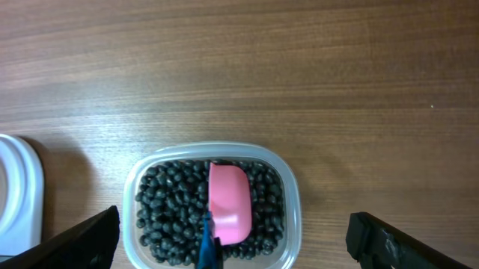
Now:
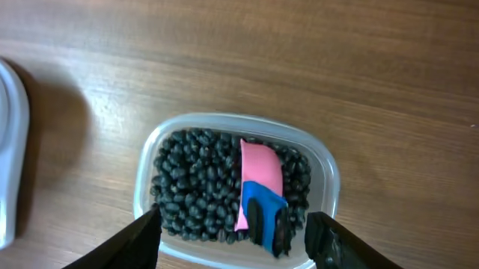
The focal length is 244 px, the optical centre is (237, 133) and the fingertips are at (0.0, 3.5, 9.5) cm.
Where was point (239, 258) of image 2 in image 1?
out of view
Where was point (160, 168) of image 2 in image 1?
[142, 202]
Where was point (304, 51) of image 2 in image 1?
[258, 75]
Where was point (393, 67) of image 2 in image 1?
[341, 70]
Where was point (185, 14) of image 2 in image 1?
[155, 68]
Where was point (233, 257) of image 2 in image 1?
out of view
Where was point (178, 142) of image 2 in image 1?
[153, 176]
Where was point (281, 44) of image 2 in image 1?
[238, 74]
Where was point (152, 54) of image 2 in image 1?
[133, 106]
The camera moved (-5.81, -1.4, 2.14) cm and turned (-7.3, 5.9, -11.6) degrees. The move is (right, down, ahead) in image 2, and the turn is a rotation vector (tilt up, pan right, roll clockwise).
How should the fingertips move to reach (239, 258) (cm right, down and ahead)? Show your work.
In image 1: out of view, so can't triangulate
Depth: about 19.7 cm
Right of the camera = (x - centre x) * depth / focal length = (239 - 237) * 19.7 / 244 = 0.2 cm
Down from the camera = (y - centre y) * depth / focal length = (258 - 133) * 19.7 / 244 = 10.1 cm
Offset = (right, down, depth) - fingertips = (0.2, 10.1, 19.7) - (0.0, 3.5, 9.5) = (0.2, 6.6, 10.2) cm
If I closed now, would that point be between the fingertips? no
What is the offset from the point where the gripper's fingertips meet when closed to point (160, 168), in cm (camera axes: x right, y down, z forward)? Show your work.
In image 1: (142, 202)
Lens distortion: small
With the camera's turn undone = (142, 202) rotated by (7.3, -5.9, 11.6) degrees = (105, 149)
Shift in x = 105 - 160 = -55 px
Pixels from centre = 105 - 237 = -132 px
Depth = (focal length * move right - pixels from centre * move ahead) / shift = (244 * (-5.81) - (-132) * 2.14) / (-55) = (-1417.64 - (-282.48)) / (-55) = -1135.16 / (-55) = 20.6 cm
Right of the camera = (x - centre x) * depth / focal length = (160 - 237) * 20.6 / 244 = -6.5 cm
Down from the camera = (y - centre y) * depth / focal length = (168 - 133) * 20.6 / 244 = 3.0 cm
Offset = (right, down, depth) - fingertips = (-6.5, 3.0, 20.6) - (0.0, 3.5, 9.5) = (-6.5, -0.5, 11.1) cm
If I closed now, would that point be between the fingertips? no
